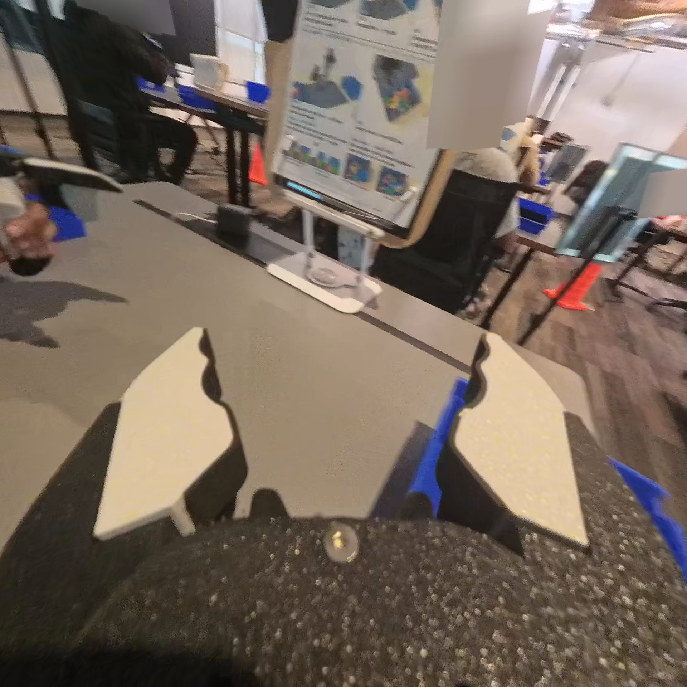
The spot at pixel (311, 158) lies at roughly 50.4 centimeters from the camera.
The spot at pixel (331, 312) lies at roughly 55.9 centimeters from the camera.
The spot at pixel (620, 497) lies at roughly 6.1 centimeters from the camera.
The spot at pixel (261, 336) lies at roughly 46.7 centimeters from the camera.
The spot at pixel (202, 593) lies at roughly 4.3 centimeters from the camera.
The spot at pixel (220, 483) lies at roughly 6.7 centimeters from the camera.
